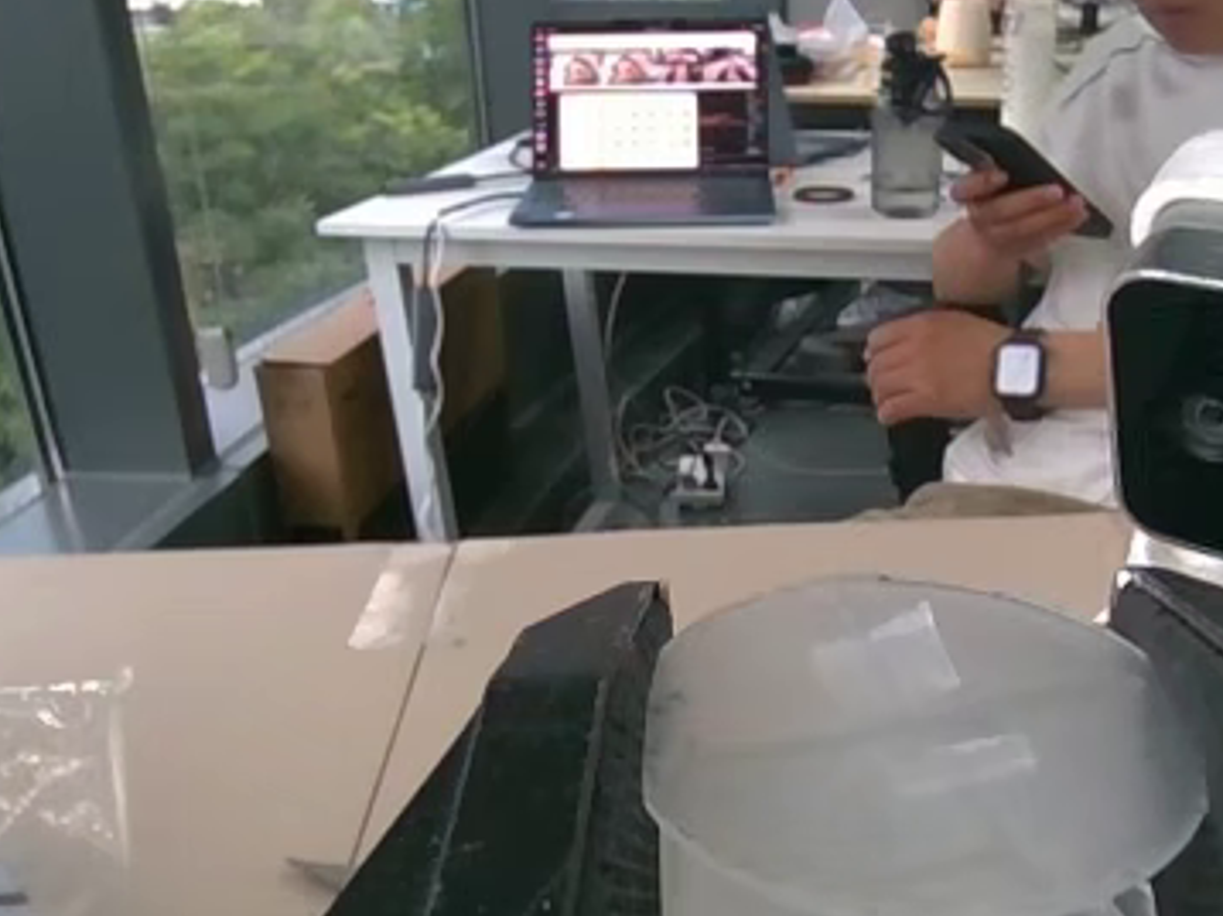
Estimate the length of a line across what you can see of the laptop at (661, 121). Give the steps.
Actual size ≈ 25.8 cm
Edge pixels: (534, 121), (770, 121)
Size in the image = 770 - 534 = 236 px
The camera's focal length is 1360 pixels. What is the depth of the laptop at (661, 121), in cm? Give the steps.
Depth = focal length · actual size / size in the image = 1360 · 25.8 / 236 = 148.7 cm
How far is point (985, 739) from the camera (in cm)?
9.5
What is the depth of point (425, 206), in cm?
138.3
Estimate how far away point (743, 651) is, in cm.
10.6
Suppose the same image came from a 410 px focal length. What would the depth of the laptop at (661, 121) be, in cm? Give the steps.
Depth = focal length · actual size / size in the image = 410 · 25.8 / 236 = 44.8 cm
